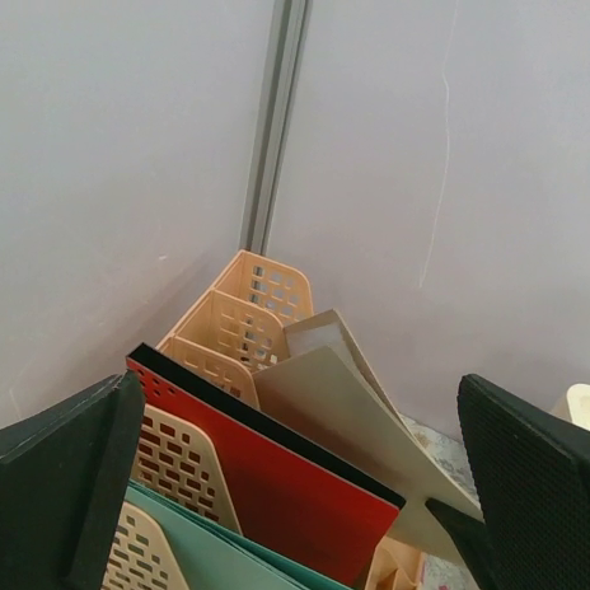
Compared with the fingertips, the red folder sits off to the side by 1 cm right.
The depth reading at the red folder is 42 cm.
